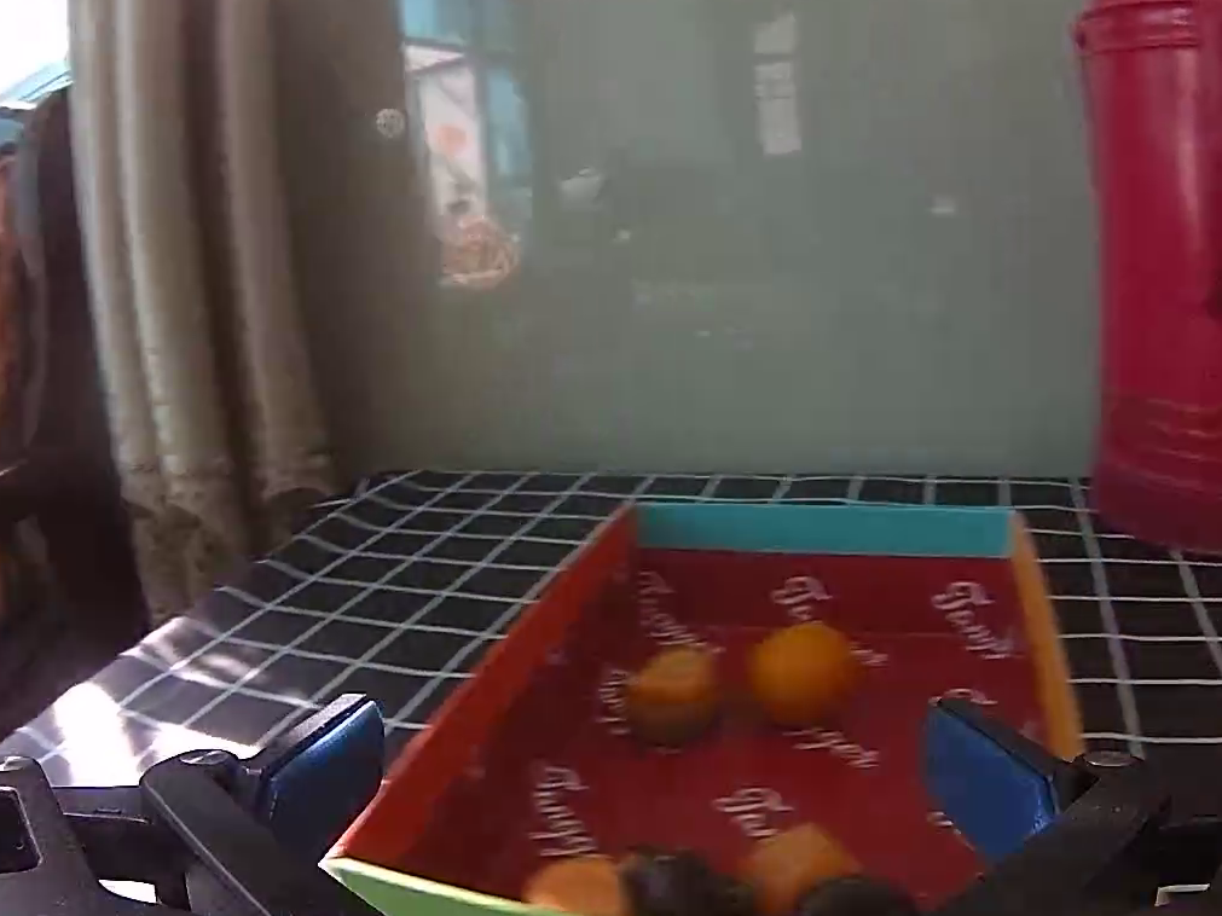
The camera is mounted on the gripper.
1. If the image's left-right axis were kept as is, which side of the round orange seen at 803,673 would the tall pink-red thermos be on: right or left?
right
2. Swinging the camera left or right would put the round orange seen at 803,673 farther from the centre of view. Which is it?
left
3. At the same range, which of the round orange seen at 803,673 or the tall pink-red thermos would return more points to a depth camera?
the tall pink-red thermos
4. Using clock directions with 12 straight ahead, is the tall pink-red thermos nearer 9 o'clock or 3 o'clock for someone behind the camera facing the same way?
3 o'clock
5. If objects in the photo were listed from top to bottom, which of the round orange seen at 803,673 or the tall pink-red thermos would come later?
the round orange
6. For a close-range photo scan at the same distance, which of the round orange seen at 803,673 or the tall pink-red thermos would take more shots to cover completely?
the tall pink-red thermos
